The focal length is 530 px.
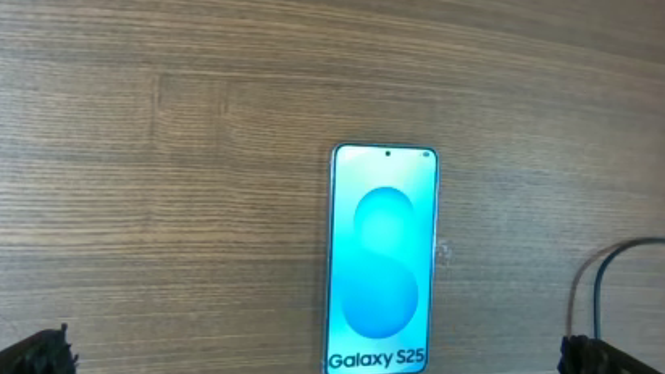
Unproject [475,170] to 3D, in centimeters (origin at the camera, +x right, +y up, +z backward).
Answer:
(9.6, 1.1, -35.2)

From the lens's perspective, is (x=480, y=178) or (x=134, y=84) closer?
(x=134, y=84)

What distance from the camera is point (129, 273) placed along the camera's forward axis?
0.945ft

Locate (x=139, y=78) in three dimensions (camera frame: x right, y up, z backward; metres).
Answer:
(-0.106, 0.060, -0.284)

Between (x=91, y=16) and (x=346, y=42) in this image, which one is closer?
(x=91, y=16)

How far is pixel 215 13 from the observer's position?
0.295m

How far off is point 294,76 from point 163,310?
0.154 meters

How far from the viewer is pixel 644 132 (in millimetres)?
397

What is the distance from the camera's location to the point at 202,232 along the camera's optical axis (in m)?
0.299

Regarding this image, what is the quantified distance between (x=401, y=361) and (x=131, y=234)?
0.182 meters

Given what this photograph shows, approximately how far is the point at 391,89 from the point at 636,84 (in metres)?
0.202

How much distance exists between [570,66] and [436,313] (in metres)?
0.199

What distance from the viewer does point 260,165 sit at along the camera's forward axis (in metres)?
0.307

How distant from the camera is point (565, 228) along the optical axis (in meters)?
0.378

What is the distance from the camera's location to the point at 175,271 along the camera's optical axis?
29.5 cm

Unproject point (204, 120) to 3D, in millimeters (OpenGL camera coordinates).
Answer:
(-73, 38, -296)

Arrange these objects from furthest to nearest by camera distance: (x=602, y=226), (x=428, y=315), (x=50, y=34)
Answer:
(x=602, y=226)
(x=428, y=315)
(x=50, y=34)

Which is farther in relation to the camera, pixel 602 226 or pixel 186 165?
pixel 602 226

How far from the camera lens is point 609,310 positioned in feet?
1.295

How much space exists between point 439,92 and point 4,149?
0.254 meters

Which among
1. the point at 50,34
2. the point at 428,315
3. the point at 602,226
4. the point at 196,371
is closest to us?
the point at 50,34

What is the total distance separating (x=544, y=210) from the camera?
37.1cm

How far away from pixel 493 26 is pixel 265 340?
0.252 m
